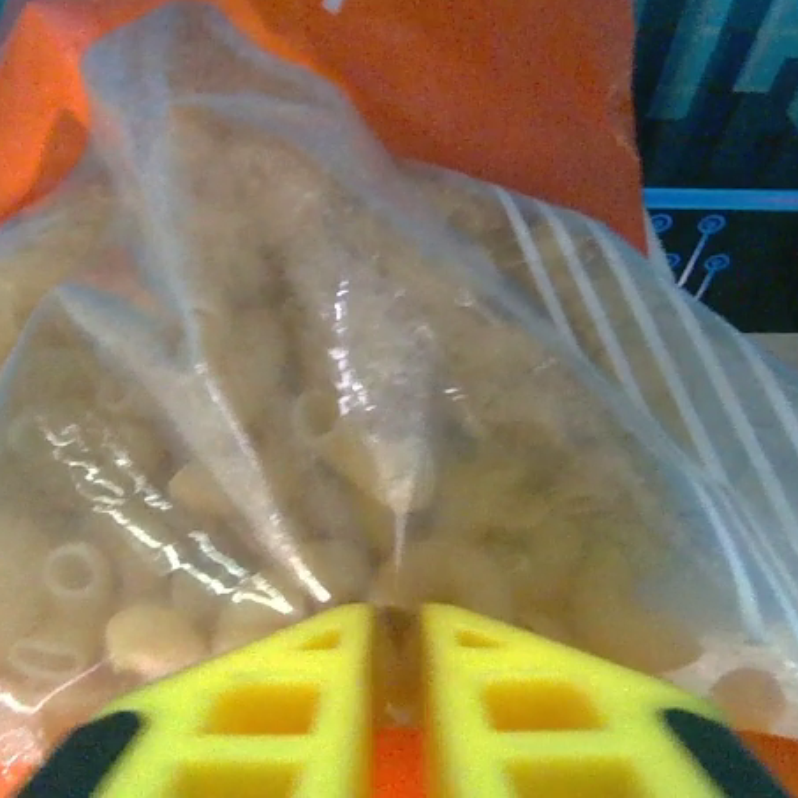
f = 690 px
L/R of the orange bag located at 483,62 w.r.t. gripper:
right
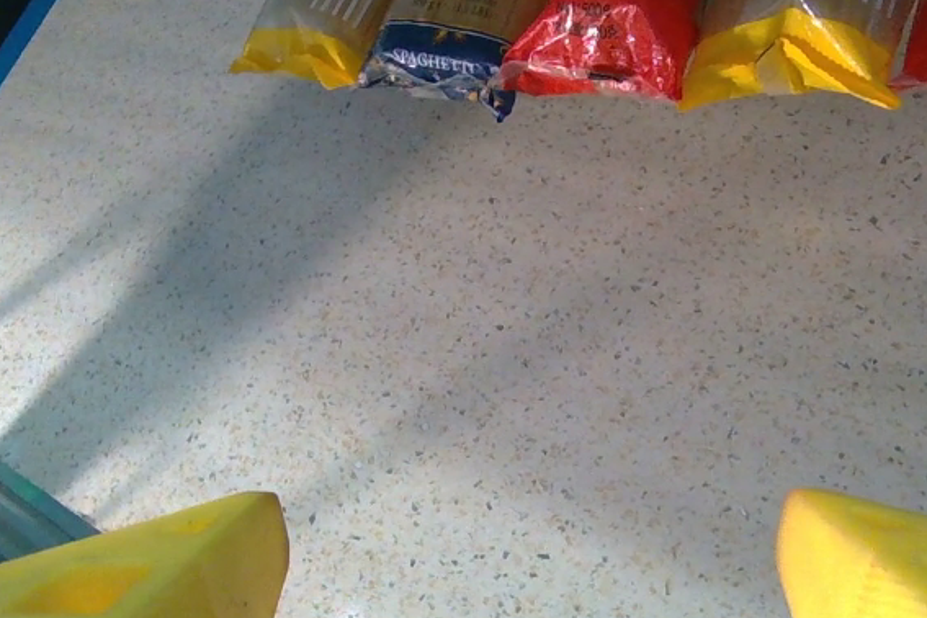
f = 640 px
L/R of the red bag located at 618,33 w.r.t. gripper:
right
